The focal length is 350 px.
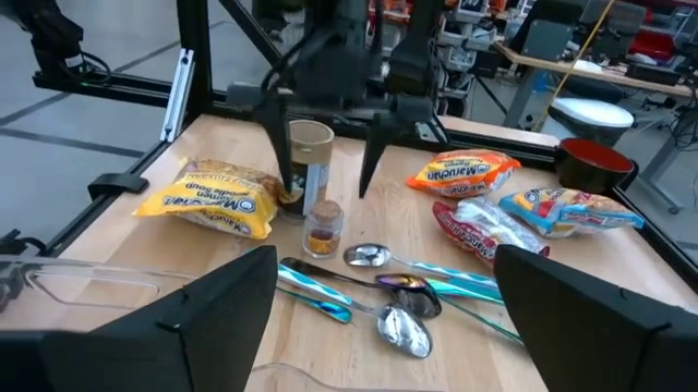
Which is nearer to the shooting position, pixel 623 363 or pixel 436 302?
pixel 623 363

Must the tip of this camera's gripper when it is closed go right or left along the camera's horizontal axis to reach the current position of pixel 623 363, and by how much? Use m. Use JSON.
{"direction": "right", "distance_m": 0.038}

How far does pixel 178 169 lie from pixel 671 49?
4.248 m

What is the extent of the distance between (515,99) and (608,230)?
221.8 centimetres

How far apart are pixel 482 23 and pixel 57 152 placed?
241.6 centimetres

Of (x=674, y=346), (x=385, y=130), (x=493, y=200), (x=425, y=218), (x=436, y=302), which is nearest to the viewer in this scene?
(x=674, y=346)

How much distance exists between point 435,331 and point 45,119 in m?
2.645

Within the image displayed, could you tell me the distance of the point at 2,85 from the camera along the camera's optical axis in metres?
2.311

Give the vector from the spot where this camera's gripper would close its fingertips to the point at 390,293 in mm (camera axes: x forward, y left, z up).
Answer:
(252, -31, -80)

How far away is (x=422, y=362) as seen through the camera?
31.1cm

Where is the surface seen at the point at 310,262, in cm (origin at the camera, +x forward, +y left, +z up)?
(37.8, 4.3, -7.0)

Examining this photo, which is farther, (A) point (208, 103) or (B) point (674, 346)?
(A) point (208, 103)

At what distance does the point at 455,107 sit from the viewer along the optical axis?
2266mm

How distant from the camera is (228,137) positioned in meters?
0.572

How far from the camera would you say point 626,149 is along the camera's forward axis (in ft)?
10.063

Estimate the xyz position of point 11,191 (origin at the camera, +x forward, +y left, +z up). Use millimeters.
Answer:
(1564, 1518, 29)

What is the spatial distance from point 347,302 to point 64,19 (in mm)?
656

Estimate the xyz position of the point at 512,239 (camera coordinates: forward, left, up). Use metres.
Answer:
(0.408, -0.187, -0.048)

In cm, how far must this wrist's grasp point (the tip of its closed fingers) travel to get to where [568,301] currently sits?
5.0

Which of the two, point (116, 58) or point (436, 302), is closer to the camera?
point (436, 302)

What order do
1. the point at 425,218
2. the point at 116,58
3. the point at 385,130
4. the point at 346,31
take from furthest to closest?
the point at 116,58 > the point at 425,218 > the point at 385,130 > the point at 346,31

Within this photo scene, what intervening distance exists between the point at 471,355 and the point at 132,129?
2.416m

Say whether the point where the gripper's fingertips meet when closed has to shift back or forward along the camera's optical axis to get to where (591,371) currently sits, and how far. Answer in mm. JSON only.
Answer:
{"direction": "back", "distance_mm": 40}

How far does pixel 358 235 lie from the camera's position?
432 mm

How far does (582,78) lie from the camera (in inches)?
93.67

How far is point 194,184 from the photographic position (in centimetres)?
38.1

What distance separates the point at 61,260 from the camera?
33.2 centimetres
